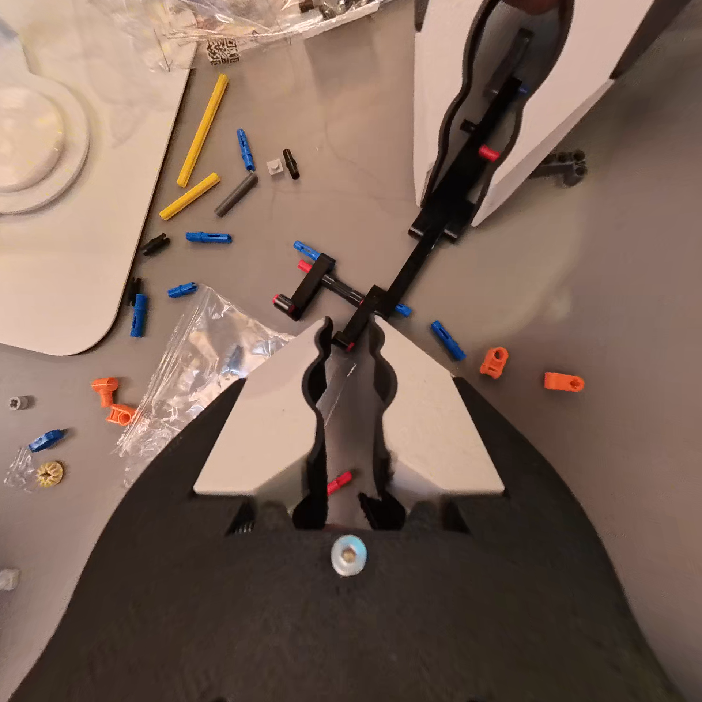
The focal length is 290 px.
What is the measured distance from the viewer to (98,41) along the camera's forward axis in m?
0.18

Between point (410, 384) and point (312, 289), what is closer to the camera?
point (410, 384)

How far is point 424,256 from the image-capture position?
15.4cm

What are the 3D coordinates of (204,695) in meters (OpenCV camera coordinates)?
(-0.018, 0.043, 0.036)

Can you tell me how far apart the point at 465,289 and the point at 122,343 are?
19.2cm

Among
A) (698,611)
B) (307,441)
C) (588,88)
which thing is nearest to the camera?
(307,441)

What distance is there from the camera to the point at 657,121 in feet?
0.53

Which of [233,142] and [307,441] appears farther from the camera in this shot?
[233,142]

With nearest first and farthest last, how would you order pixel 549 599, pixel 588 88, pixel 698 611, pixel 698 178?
1. pixel 549 599
2. pixel 588 88
3. pixel 698 611
4. pixel 698 178

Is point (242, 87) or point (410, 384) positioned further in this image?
point (242, 87)

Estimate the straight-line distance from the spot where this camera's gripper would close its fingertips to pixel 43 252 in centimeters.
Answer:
18.1

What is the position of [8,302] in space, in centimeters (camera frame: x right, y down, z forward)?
(-19.3, -2.7, 16.6)

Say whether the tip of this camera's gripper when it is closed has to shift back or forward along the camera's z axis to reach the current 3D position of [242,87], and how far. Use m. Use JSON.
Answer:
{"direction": "forward", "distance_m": 0.025}

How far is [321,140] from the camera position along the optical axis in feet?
0.56

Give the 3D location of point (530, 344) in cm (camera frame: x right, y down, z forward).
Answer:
(9.4, -0.4, 15.4)

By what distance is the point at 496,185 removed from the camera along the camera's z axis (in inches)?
5.19

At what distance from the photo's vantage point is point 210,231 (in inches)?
6.64

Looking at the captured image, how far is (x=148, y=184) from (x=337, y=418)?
17.1 cm

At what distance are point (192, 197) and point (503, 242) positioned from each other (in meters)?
0.17

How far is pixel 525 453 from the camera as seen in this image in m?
0.07

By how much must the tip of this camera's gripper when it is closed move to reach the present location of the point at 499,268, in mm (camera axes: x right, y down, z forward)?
(80, -29, 7)

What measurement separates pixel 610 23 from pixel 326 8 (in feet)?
0.51

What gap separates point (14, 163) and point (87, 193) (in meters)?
0.04

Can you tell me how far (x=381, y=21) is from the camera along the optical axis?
0.580ft

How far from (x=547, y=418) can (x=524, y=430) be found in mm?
14

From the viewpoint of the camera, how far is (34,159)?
165mm

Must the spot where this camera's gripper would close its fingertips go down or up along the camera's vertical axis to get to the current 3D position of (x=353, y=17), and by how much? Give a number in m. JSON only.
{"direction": "up", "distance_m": 0.171}
